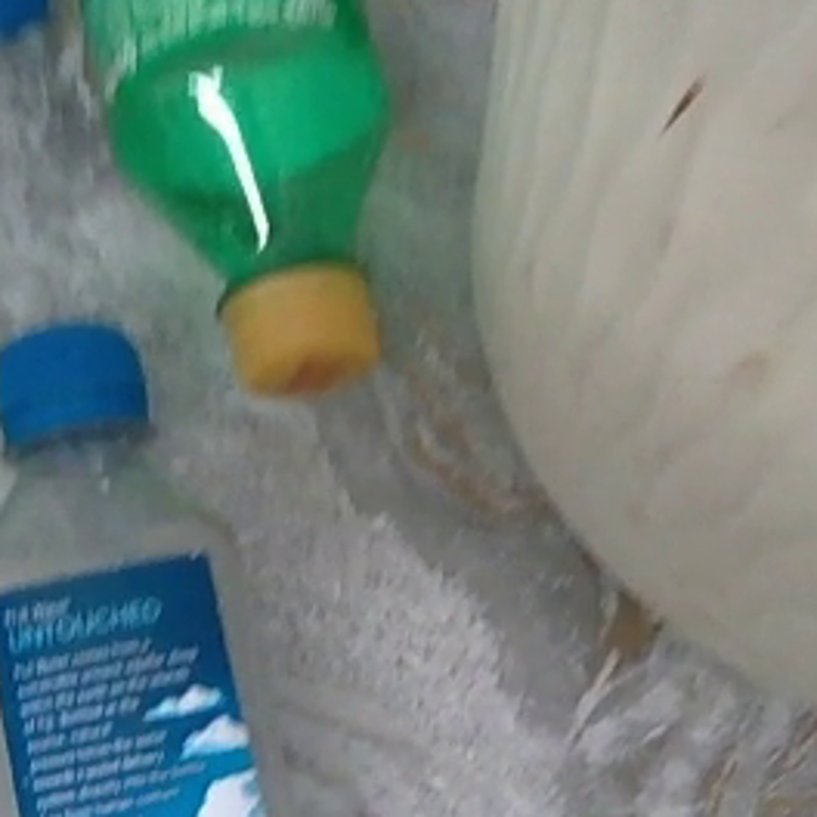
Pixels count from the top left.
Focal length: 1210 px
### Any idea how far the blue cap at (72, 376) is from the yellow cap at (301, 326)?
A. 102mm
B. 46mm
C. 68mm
B

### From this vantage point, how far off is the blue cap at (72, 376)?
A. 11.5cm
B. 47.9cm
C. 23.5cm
C

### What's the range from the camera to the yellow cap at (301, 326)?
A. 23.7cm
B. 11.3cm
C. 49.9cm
A

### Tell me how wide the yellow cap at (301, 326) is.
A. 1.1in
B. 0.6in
A

